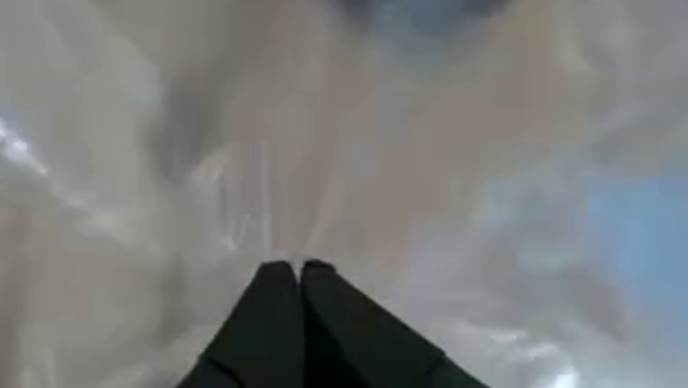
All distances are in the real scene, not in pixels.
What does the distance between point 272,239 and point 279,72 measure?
0.04m

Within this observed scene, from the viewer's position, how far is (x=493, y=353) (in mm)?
180

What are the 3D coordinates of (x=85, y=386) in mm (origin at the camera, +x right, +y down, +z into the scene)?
(-48, 36, 128)

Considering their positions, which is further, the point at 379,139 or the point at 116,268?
the point at 379,139

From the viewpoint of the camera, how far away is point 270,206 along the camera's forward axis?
0.530 feet

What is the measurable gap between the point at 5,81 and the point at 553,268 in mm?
141

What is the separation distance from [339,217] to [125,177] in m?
0.05

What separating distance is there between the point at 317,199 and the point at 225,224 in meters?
0.03

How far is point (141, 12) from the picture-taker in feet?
0.52

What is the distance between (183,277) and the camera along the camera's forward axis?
0.476ft

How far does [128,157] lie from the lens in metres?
0.15

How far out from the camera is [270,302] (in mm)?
89

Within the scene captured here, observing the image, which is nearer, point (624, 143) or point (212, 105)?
point (212, 105)

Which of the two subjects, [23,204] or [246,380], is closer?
[246,380]

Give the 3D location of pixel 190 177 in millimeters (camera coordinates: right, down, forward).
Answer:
(-34, -4, 153)

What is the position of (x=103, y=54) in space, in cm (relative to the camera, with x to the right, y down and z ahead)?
(-5.2, -3.0, 15.0)

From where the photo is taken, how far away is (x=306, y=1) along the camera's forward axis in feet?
0.60

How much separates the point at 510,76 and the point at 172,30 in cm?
10.0

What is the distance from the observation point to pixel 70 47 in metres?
0.15

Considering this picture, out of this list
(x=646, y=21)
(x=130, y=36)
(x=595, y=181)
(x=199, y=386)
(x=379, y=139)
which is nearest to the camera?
(x=199, y=386)

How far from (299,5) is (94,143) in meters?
0.07

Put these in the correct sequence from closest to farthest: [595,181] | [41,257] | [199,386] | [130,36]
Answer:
1. [199,386]
2. [41,257]
3. [130,36]
4. [595,181]

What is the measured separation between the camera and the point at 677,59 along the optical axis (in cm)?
24.7
